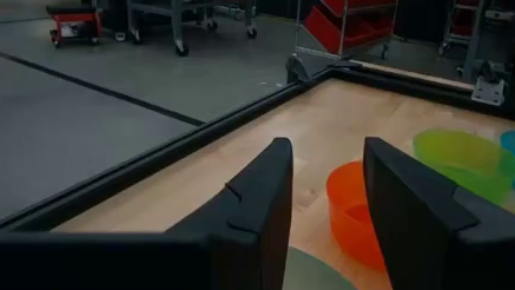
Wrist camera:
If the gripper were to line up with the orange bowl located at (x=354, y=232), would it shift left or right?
Right
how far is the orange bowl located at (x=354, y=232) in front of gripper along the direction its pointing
16.7cm
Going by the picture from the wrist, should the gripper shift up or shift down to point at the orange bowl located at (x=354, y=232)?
Down
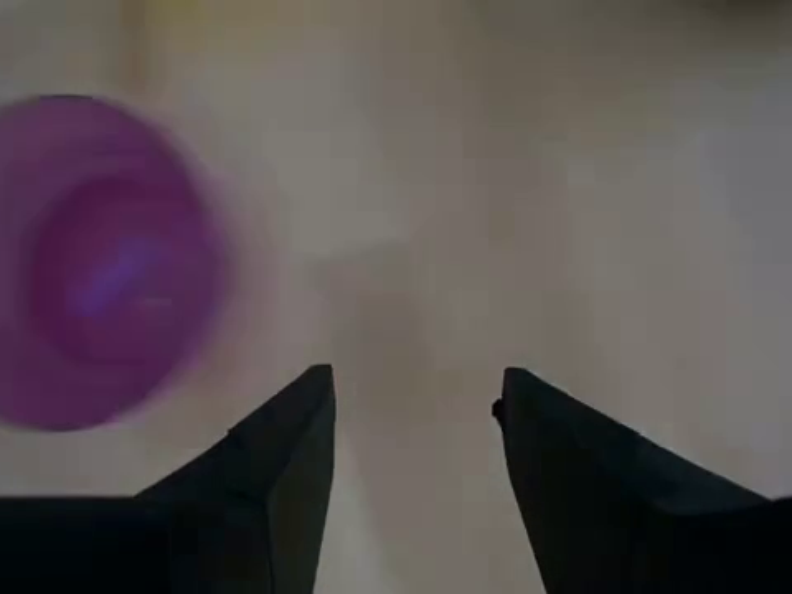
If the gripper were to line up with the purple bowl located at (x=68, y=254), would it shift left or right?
Left
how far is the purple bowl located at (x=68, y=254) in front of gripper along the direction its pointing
12.5cm
